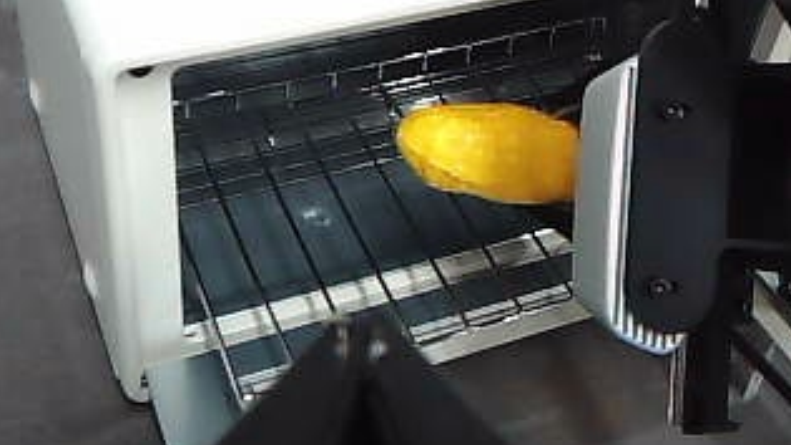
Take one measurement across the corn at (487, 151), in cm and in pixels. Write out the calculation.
Physical size ≈ 2.9 cm
Endpoints: (487, 104), (487, 199)
Size in pixels = 199 - 104 = 95 px
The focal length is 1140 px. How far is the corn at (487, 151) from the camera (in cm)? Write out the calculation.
Depth = focal length * physical size / size in pixels = 1140 * 2.9 / 95 = 34.8 cm
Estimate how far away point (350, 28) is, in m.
0.361
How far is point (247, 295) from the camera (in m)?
0.467
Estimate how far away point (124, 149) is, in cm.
35.6
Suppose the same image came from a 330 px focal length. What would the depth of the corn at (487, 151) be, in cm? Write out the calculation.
Depth = focal length * physical size / size in pixels = 330 * 2.9 / 95 = 10.1 cm
